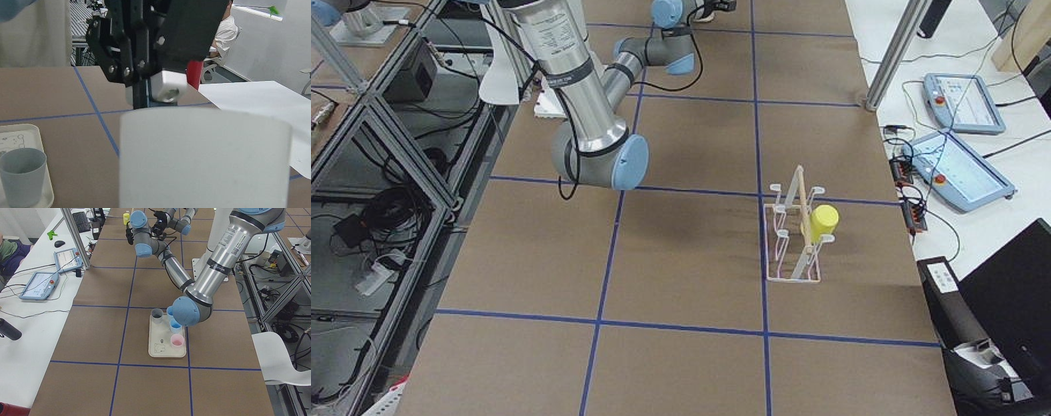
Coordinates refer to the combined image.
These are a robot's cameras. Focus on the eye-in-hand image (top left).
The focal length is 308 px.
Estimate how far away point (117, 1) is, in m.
0.23
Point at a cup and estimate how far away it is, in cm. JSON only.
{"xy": [202, 174], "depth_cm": 11.3}
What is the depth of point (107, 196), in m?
0.59
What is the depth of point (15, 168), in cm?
54.9
